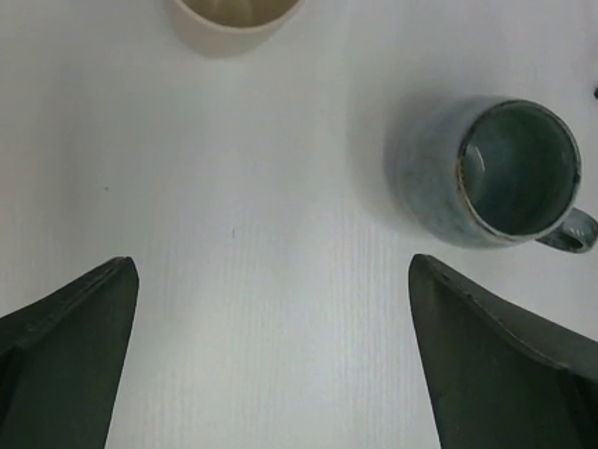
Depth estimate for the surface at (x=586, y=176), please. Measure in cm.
Approximately 42.2 cm
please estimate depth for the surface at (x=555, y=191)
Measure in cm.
Approximately 33.2 cm
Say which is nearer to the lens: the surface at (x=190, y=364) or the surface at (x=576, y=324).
The surface at (x=190, y=364)
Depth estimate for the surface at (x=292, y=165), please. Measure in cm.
Approximately 36.7 cm
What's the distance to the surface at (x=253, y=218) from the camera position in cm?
Approximately 36.2 cm
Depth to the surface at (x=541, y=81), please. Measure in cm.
Approximately 40.9 cm
